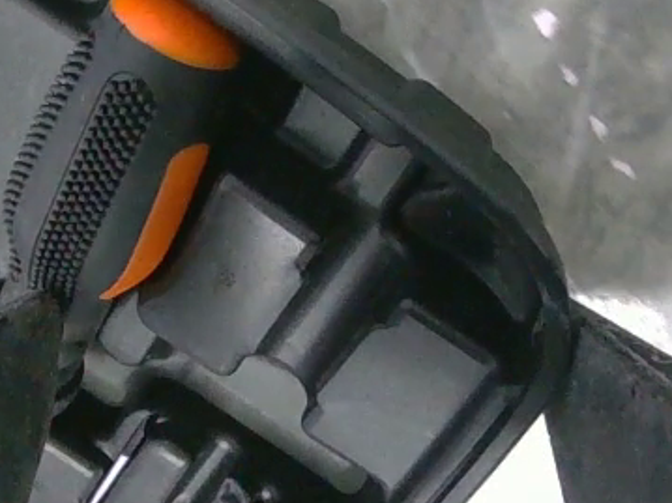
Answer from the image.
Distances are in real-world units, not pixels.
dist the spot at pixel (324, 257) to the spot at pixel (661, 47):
6.6 centimeters
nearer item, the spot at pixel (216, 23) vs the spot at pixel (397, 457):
the spot at pixel (216, 23)
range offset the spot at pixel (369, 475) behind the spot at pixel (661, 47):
2.1 centimeters
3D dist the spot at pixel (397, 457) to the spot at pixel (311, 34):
7.3 centimeters
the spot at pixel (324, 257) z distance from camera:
13.1 centimeters
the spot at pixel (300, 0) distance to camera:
12.6 centimeters
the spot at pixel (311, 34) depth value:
11.8 centimeters
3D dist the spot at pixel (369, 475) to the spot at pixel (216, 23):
8.7 centimeters
